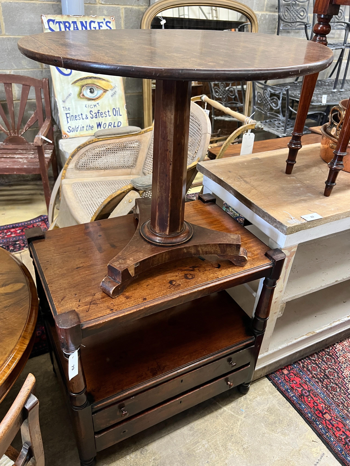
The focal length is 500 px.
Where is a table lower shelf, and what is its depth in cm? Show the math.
Position in the image: (164, 364)
Edge pixels: (88, 397), (249, 322)
Apparent size = sqrt((249 - 88)^2 + (397 - 322)^2) = 178 px
Physical size: about 53.1 cm
Depth = focal length * physical size / apparent size = 500 * 53.1 / 178 = 149.2 cm
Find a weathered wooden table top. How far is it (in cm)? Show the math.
Position in the image: (179, 52)
Edge pixels: (18, 45), (331, 59)
Apparent size = sqrt((331 - 18)^2 + (59 - 45)^2) = 313 px
Physical size: about 68.9 cm
Depth = focal length * physical size / apparent size = 500 * 68.9 / 313 = 110.1 cm
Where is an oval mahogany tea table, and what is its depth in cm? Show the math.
Position in the image: (174, 118)
Edge pixels: (121, 292), (184, 31)
Apparent size = sqrt((184 - 121)^2 + (292 - 31)^2) = 268 px
Physical size: about 66.0 cm
Depth = focal length * physical size / apparent size = 500 * 66.0 / 268 = 123.1 cm
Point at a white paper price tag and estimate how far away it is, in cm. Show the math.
Position in the image: (73, 365)
Edge pixels: (70, 380), (77, 349)
Apparent size = sqrt((77 - 70)^2 + (380 - 349)^2) = 32 px
Physical size: about 7.4 cm
Depth = focal length * physical size / apparent size = 500 * 7.4 / 32 = 115.6 cm
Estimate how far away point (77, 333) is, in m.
1.159
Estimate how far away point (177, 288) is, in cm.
129.7
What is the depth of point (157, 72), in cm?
97.1
